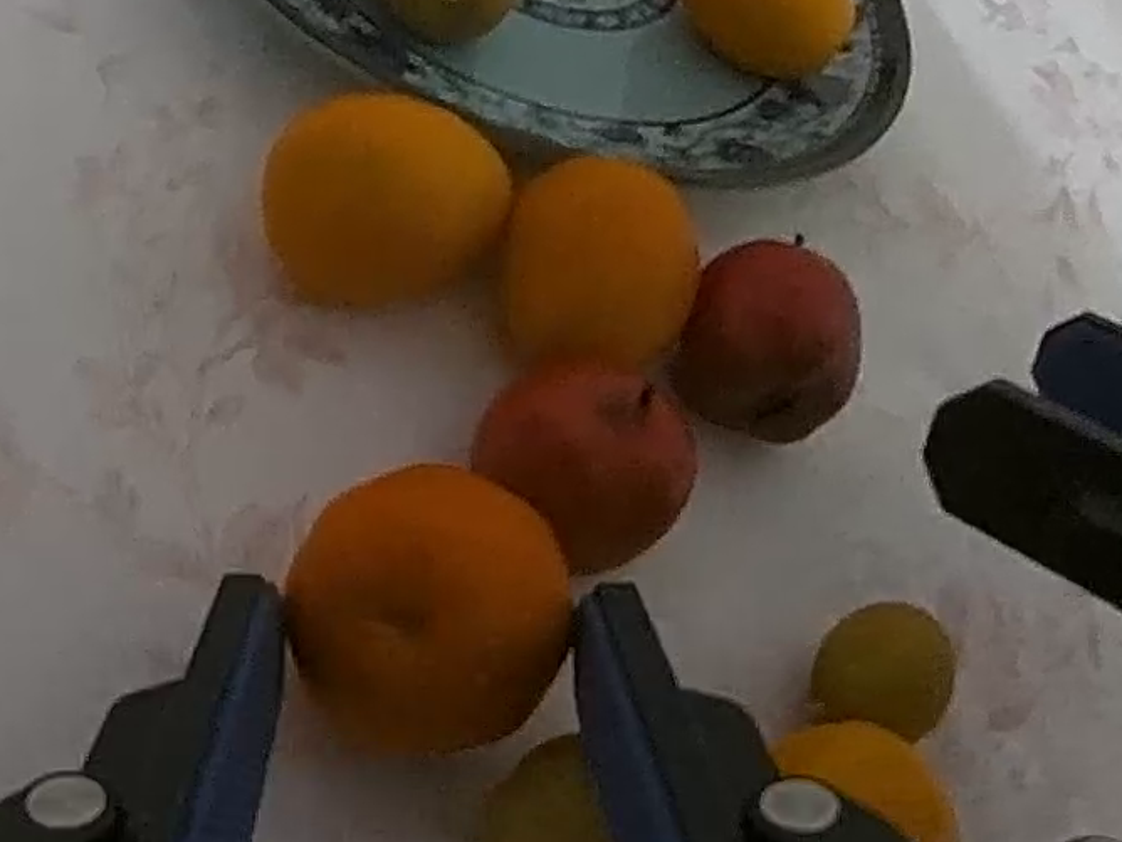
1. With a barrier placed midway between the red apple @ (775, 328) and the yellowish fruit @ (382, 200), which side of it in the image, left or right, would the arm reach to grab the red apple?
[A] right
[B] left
A
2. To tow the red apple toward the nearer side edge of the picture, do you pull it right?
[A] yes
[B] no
A
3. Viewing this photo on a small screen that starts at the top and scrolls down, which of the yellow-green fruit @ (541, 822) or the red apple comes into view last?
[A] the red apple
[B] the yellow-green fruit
B
